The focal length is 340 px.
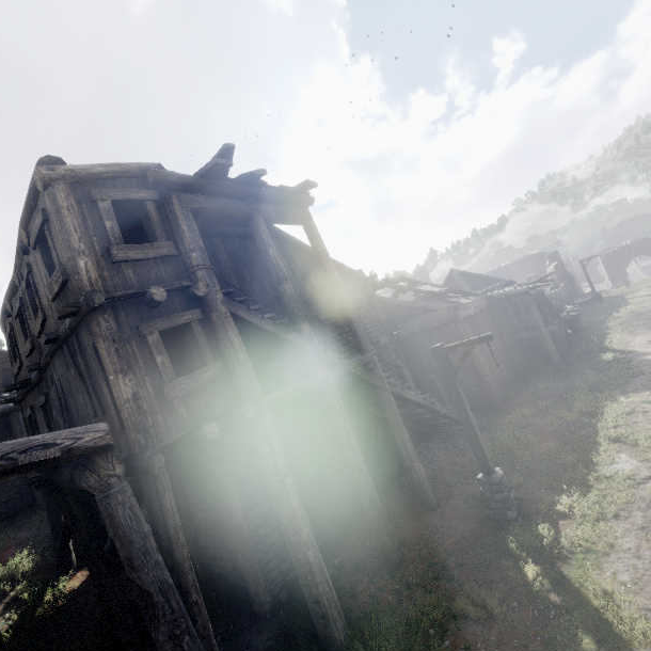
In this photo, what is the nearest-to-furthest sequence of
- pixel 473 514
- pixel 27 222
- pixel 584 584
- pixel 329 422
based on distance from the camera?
pixel 584 584 < pixel 27 222 < pixel 473 514 < pixel 329 422

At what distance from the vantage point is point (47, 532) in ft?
46.0

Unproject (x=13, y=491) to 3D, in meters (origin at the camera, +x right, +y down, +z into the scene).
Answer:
(-15.45, 8.21, 17.01)

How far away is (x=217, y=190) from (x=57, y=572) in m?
13.3

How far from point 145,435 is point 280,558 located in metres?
5.45

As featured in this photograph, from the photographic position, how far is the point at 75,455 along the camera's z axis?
186 inches

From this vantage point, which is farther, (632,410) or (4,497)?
(4,497)

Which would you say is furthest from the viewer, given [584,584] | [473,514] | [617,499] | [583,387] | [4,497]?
[4,497]

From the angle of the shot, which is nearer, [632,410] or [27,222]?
[27,222]

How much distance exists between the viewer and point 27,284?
846cm

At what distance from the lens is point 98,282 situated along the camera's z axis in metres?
6.13

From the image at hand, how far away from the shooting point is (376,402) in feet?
41.0

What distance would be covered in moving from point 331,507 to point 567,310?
967 inches

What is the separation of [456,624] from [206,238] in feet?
36.7

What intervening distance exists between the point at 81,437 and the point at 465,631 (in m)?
7.33

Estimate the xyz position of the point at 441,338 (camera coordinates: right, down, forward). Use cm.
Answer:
(600, 69, 1767)

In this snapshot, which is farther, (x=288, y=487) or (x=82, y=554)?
(x=82, y=554)

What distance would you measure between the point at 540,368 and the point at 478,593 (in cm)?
1684

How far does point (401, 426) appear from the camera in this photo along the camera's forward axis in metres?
10.6

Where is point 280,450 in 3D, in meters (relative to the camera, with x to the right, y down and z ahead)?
(-0.96, 2.65, 7.25)

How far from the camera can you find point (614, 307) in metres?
28.8

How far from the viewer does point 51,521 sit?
1140 centimetres

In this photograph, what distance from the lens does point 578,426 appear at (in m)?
12.4
